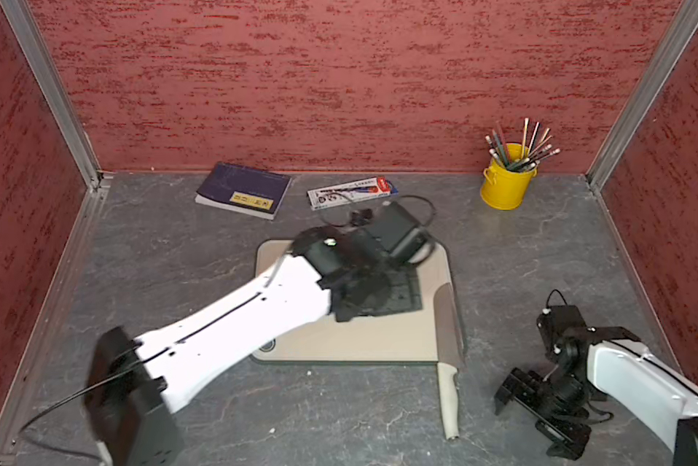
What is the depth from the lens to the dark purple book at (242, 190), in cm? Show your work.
Edges: (203, 180), (281, 199)
True span ≈ 18.8 cm
Span in pixels = √((281 - 203)² + (199 - 180)²) = 80 px
Focal length ≈ 530 px
Depth = focal length · true span / span in pixels = 530 · 18.8 / 80 = 124.5 cm
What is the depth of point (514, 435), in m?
0.866
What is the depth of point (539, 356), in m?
0.952
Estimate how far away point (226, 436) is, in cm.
86.2
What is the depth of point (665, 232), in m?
1.034
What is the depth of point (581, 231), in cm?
115.1
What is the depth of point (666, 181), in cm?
103.7
